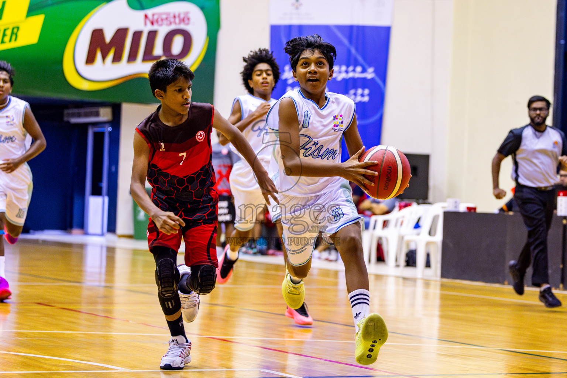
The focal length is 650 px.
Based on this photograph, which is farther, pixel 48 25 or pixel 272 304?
pixel 48 25

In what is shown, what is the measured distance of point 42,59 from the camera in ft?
42.5

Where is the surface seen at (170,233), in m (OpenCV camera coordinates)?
(-0.50, 0.20, 2.91)

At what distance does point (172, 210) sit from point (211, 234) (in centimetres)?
23

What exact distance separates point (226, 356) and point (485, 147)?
10219 mm

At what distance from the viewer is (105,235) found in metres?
16.0

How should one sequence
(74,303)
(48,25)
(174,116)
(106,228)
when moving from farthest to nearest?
(106,228)
(48,25)
(74,303)
(174,116)

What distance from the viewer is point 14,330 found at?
3.90 m

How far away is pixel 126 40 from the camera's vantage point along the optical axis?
13.7 m

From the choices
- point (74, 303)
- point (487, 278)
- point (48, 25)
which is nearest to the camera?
point (74, 303)

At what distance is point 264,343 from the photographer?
3.89 m

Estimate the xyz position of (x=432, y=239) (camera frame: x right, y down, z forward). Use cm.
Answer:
(225, 76, 990)

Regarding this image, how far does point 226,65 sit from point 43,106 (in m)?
5.18

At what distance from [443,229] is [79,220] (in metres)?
10.7

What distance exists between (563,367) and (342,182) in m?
1.54

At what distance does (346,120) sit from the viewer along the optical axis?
143 inches

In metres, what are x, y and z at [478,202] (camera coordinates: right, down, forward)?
(3.78, 0.27, 12.64)

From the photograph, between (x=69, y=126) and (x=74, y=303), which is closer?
(x=74, y=303)

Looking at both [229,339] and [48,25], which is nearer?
[229,339]

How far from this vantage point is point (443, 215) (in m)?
9.19

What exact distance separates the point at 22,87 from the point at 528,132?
9.98 m

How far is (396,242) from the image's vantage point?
425 inches

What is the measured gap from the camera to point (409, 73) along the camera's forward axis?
44.8 feet
